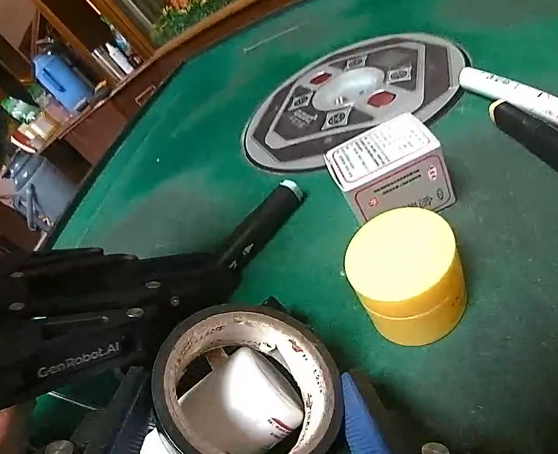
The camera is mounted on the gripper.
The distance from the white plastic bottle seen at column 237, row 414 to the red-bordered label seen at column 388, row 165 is 11 cm.
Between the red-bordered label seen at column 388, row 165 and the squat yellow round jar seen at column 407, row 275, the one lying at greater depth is the red-bordered label.
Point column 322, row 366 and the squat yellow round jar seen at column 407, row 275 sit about 4 cm from each other.
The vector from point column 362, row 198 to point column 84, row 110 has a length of 169 cm.
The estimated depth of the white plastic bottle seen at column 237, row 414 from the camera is 10 cm.
